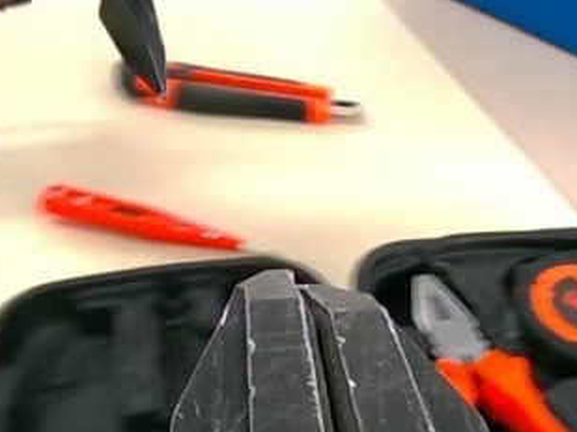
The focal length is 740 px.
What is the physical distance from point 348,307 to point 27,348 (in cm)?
22.6

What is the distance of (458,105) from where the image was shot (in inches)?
18.70

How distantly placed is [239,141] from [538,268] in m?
0.189

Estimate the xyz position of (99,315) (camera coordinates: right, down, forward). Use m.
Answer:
(-0.074, 0.039, 0.288)

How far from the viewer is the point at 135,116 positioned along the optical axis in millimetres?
449

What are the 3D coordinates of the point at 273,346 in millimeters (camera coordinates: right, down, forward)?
(-1, 13, 74)

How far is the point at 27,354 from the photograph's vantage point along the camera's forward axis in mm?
277

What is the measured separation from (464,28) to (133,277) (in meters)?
0.372

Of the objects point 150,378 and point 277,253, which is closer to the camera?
point 150,378

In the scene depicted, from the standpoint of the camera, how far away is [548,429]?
0.251m

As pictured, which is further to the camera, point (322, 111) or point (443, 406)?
point (322, 111)

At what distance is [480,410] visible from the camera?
264mm

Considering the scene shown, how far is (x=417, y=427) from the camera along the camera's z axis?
6.6 centimetres

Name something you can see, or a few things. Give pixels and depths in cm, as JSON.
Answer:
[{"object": "utility knife", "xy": [236, 92], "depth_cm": 44.5}]

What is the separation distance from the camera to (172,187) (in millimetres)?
393

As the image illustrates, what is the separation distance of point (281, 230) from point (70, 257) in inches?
4.04

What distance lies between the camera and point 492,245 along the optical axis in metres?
0.323
